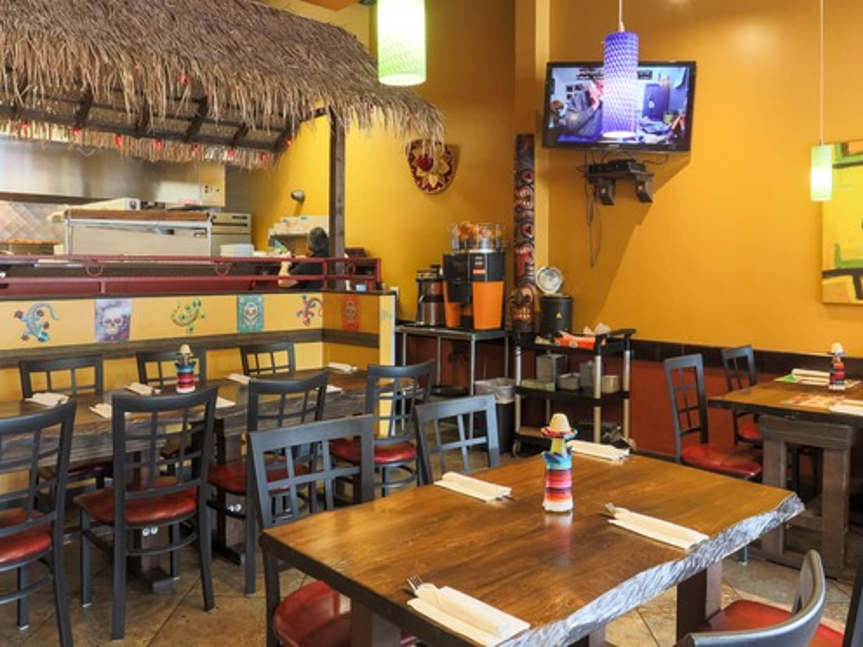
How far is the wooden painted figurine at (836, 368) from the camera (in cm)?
427.9
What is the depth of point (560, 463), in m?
2.180
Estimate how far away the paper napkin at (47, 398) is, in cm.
377.1
